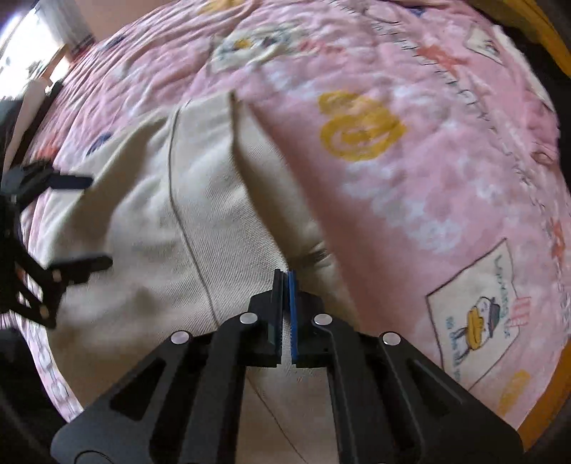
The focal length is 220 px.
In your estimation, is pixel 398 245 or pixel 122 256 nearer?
pixel 122 256

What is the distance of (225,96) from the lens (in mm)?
204

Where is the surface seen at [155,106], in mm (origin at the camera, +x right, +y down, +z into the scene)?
(-197, -173, 255)

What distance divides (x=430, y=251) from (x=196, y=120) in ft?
0.94

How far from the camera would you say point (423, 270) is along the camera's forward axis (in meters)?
0.20

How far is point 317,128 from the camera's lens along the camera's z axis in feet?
0.80

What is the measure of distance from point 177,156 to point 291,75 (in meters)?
0.22

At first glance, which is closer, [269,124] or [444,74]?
[269,124]

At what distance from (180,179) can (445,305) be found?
30.2 cm

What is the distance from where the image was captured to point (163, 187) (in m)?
0.16

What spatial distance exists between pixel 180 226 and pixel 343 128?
21.3 centimetres

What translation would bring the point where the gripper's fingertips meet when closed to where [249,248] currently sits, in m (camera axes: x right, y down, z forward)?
(-0.025, -0.019, 0.011)

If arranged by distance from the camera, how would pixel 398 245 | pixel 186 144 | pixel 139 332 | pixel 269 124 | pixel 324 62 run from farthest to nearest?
pixel 324 62 > pixel 269 124 > pixel 398 245 > pixel 186 144 > pixel 139 332

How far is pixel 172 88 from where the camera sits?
0.876 ft

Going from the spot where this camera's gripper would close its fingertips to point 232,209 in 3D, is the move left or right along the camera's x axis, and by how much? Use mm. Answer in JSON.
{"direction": "left", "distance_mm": 38}

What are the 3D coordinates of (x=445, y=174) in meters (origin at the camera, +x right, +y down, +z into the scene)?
(0.217, -0.063, 0.235)

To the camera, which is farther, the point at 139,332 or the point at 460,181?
the point at 460,181

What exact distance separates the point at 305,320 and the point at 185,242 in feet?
0.35

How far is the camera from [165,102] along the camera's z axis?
258 mm

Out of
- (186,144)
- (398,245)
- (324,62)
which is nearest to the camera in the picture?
(186,144)

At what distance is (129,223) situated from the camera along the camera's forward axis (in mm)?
153

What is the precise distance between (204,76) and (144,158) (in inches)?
7.61

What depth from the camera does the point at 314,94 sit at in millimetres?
261

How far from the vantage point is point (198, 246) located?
0.471 ft

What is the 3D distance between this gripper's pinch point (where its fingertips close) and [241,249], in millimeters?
37

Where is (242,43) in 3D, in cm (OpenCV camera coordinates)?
(-8.3, -33.9, 30.7)

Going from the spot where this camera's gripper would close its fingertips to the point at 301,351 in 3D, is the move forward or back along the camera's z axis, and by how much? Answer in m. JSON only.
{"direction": "back", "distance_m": 0.065}
